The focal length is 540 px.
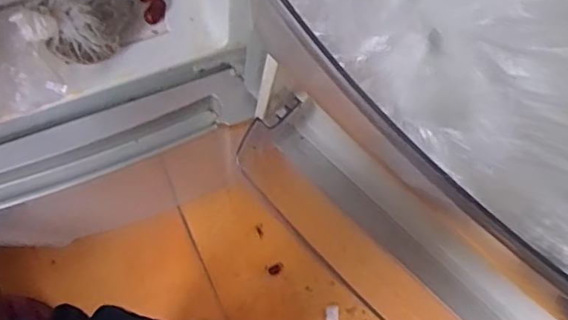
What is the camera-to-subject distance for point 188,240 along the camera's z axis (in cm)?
131.7

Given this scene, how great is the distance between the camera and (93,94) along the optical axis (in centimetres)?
62.6

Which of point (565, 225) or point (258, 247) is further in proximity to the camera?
point (258, 247)

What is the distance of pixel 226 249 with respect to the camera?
1.32m

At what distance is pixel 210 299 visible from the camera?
1.31 metres

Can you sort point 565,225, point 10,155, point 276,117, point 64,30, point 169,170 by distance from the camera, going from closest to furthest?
point 565,225 → point 276,117 → point 64,30 → point 10,155 → point 169,170

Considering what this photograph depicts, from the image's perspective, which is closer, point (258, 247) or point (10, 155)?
point (10, 155)

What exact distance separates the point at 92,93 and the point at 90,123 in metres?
0.05

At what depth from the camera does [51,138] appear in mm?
646

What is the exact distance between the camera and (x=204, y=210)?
1.32 meters

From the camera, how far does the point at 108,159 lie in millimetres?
709

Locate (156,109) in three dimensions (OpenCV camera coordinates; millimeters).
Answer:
(-163, -63, 675)

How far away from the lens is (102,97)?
2.089 ft

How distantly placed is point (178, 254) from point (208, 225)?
10.3 cm

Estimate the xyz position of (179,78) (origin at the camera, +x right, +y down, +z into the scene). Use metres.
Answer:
(-0.131, -0.101, 0.663)

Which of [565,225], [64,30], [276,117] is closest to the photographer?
[565,225]

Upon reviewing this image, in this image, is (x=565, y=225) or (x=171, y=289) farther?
(x=171, y=289)

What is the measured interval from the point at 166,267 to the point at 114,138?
2.287ft

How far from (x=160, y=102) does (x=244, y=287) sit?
74.5cm

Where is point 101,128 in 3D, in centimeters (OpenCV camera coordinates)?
(-23.0, -3.9, 66.2)

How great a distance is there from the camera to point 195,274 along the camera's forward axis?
1.32m

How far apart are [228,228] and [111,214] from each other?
28.2 cm

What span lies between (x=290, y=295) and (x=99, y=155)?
0.74 metres
